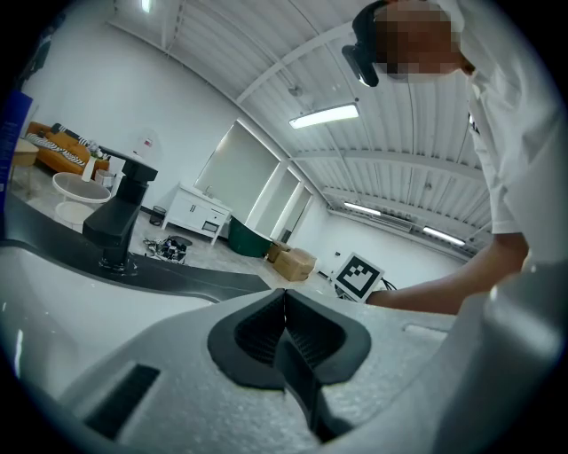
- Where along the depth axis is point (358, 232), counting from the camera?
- approximately 4557 mm
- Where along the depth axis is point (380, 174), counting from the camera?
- approximately 2443 mm
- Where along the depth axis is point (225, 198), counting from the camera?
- approximately 2895 mm
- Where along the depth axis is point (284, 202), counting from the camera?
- approximately 4116 mm
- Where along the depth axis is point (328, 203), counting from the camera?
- approximately 5229 mm
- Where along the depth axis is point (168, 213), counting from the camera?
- approximately 1769 mm
